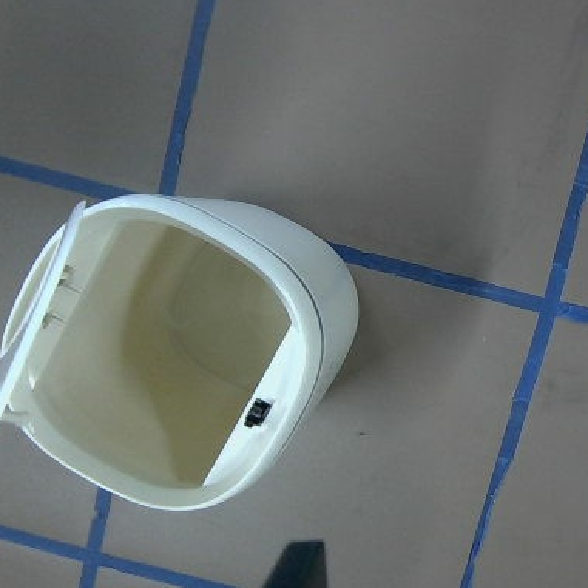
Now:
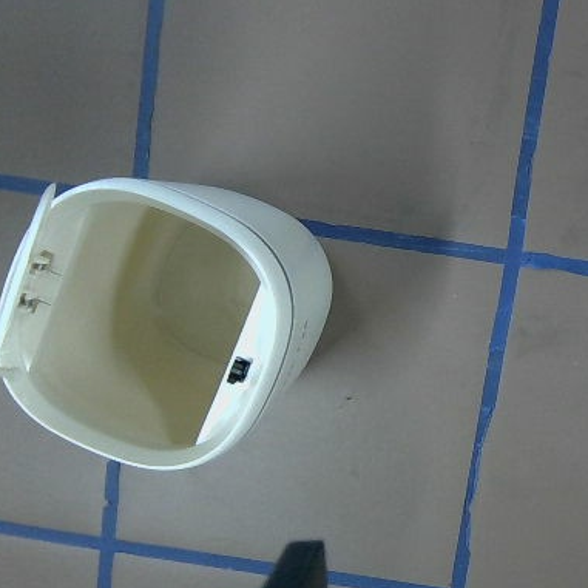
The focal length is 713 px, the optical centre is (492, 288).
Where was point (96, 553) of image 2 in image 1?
[79, 564]
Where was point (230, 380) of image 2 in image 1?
[248, 423]
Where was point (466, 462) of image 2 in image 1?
[476, 512]
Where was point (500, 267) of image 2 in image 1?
[535, 315]
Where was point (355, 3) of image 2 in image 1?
[415, 25]
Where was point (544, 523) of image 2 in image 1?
[549, 585]
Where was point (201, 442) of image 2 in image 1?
[210, 482]
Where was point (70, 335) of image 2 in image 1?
[80, 350]
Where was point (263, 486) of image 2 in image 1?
[261, 515]
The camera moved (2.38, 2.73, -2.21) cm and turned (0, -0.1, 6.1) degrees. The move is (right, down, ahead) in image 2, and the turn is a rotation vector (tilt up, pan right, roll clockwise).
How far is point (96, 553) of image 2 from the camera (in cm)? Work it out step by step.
Match in image 1: (79, 564)
Lens distortion: small
Without the rotation = (79, 564) rotated by (0, 0.1, -6.1) degrees = (112, 606)
Parallax in y = 606 - 553 = 53 px
Pixels from centre = 606 - 288 = 318 px
Depth = (focal length · move down - pixels from centre · move ahead) / parallax = (713 · 2.73 - 318 · (-2.21)) / 53 = (1946.49 - (-702.78)) / 53 = 2649.27 / 53 = 50.0 cm
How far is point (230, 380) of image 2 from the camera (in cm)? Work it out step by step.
Match in image 1: (248, 423)
Lens distortion: small
Without the rotation = (248, 423) rotated by (0, 0.1, -6.1) degrees = (265, 448)
Parallax in y = 448 - 380 = 68 px
Pixels from centre = 448 - 288 = 160 px
Depth = (focal length · move down - pixels from centre · move ahead) / parallax = (713 · 2.73 - 160 · (-2.21)) / 68 = (1946.49 - (-353.6)) / 68 = 2300.09 / 68 = 33.8 cm
